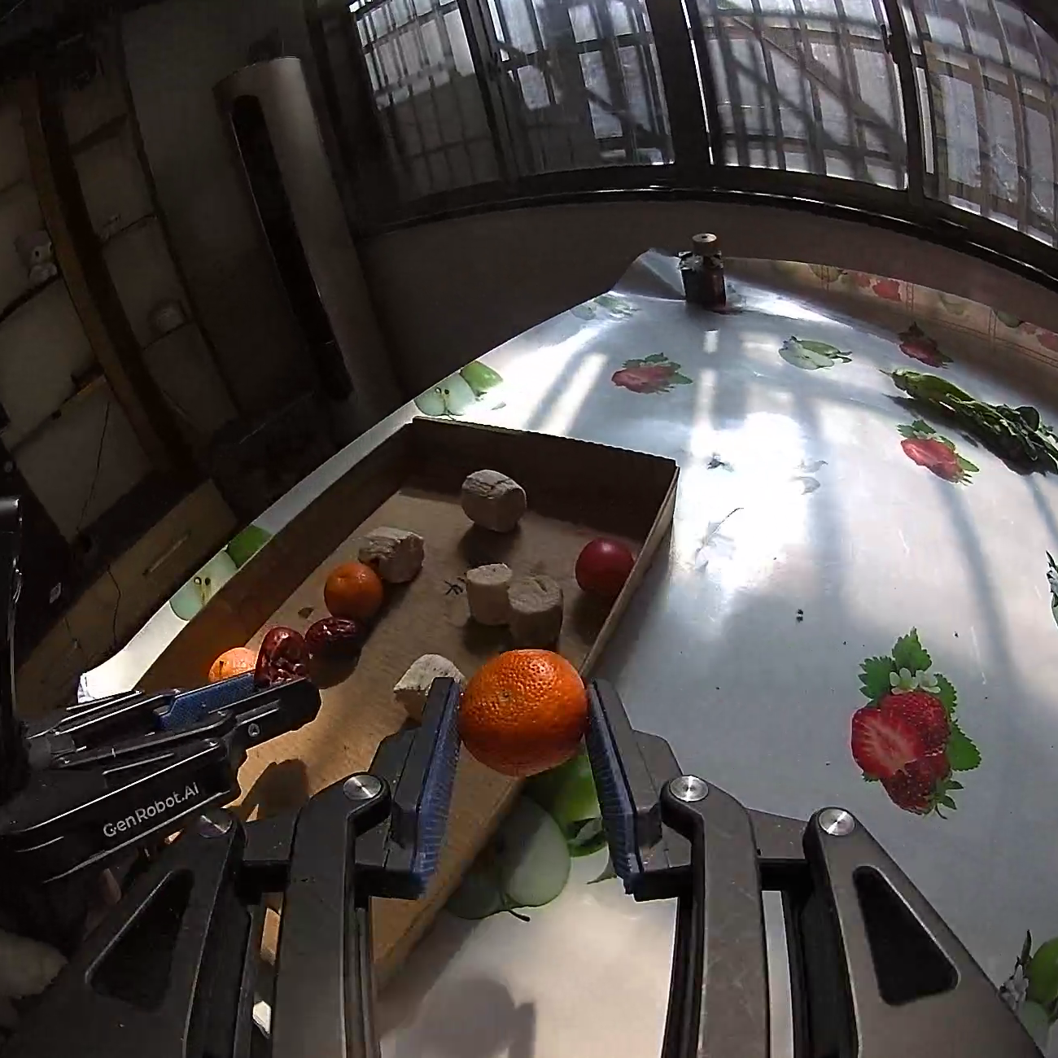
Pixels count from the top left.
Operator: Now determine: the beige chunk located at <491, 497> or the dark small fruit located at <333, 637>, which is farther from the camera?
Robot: Looks like the beige chunk.
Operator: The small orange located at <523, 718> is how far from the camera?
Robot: Maybe 10.3cm.
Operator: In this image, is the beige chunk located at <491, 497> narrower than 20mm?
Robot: Nope
